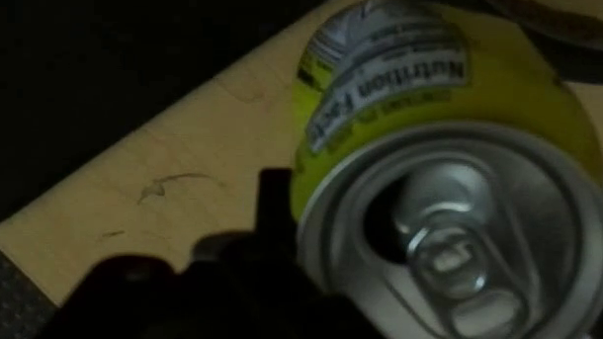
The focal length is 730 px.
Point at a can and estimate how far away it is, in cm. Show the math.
Position in the image: (456, 230)
Endpoints: (292, 185), (599, 185)
Apparent span = 599 - 292 = 307 px
True span ~ 5.7 cm
Distance = focal length * true span / apparent span = 730 * 5.7 / 307 = 13.6 cm
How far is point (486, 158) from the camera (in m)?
0.133
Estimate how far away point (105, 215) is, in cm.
31.8
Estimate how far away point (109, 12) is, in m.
0.287
